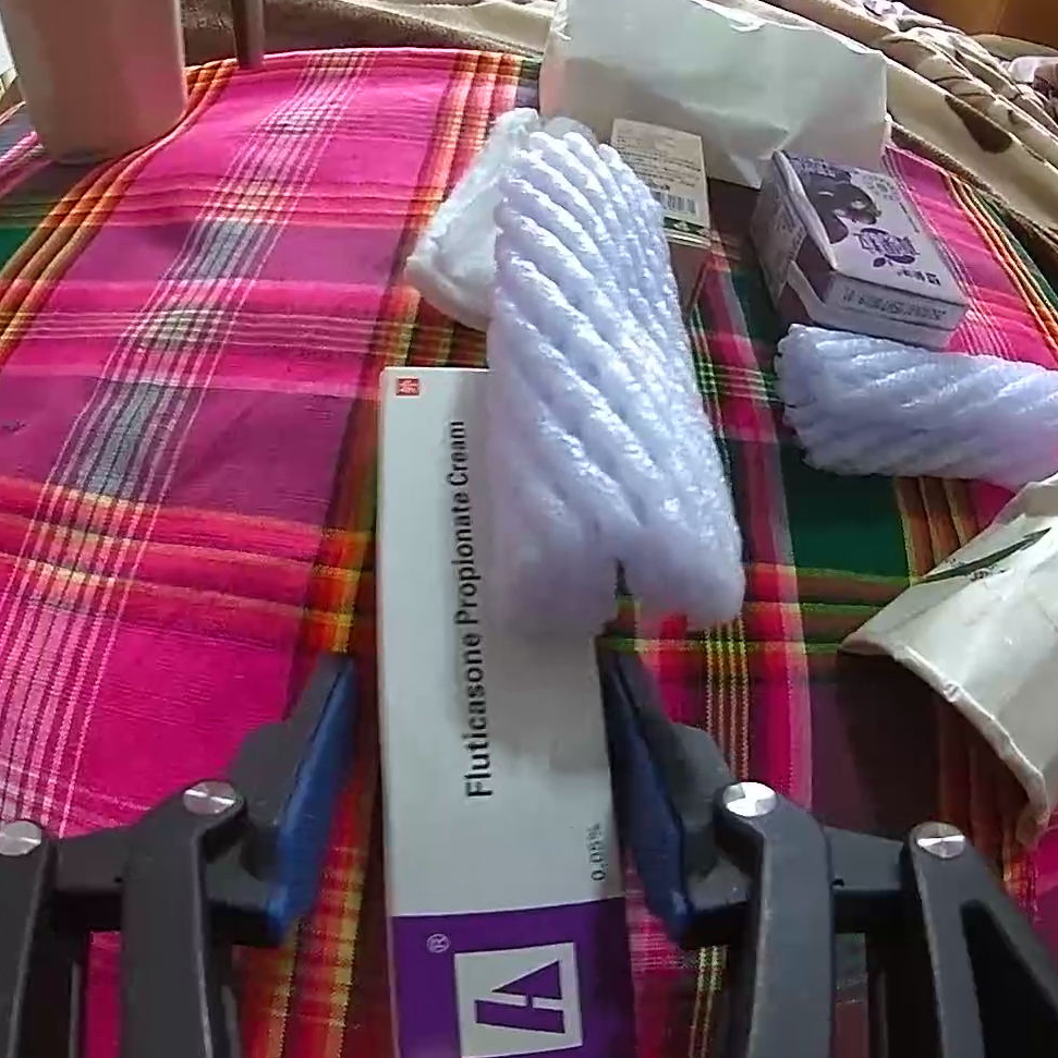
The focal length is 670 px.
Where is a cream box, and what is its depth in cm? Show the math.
Pixel: (493, 730)
Edges: (379, 738), (604, 725)
Size in pixels = √((604 − 379)² + (738 − 725)²) = 225 px
Actual size ≈ 3.4 cm
Distance from the camera = focal length × actual size ÷ size in pixels = 670 × 3.4 ÷ 225 = 10.1 cm
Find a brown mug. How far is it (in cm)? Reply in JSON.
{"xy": [100, 11], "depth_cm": 17.6}
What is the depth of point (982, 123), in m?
0.45
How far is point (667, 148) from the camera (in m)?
0.18
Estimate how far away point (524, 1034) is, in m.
0.07
